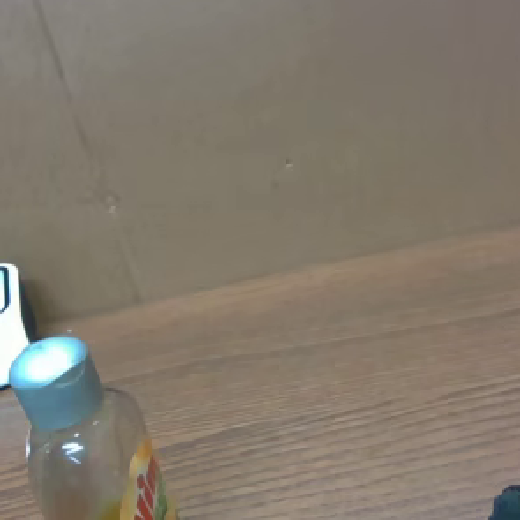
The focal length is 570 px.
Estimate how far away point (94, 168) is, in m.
0.596
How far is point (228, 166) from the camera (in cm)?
58.5
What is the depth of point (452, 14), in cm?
50.8
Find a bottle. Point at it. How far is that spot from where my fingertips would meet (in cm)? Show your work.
Where the fingertips would meet: pixel (216, 512), depth ≈ 9.5 cm
Bottle: pixel (106, 505), depth ≈ 22.2 cm
Ahead = object depth − fingertip depth = 22.2 − 9.5 = 12.7 cm
Right of the fingertips ≈ -4.3 cm
Down from the fingertips ≈ 4.4 cm
Total distance = √(ahead² + right² + down²) = √(12.7² + (-4.3)² + 4.4²) = 14.1 cm
